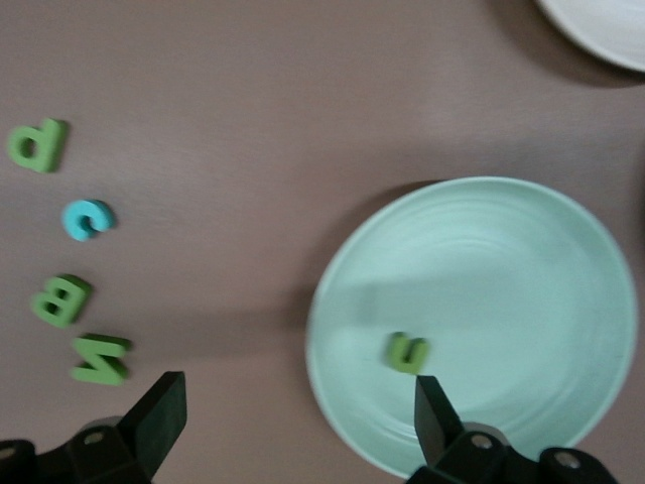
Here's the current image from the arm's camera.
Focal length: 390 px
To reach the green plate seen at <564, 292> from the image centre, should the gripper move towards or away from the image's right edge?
Towards.
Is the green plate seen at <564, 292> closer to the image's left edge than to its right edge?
No.
